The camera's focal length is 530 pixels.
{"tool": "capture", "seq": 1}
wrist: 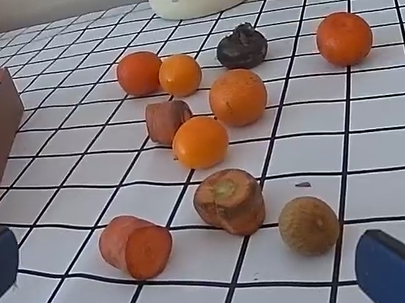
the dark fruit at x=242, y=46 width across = 1.7 inches
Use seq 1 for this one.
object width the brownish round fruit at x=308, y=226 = 1.1 inches
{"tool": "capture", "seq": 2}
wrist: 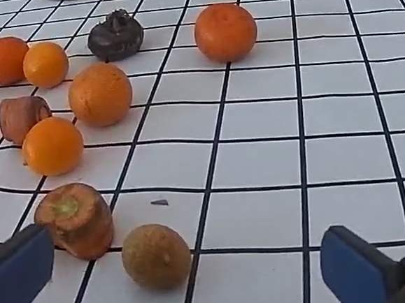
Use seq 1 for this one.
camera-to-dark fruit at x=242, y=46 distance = 16.8 inches
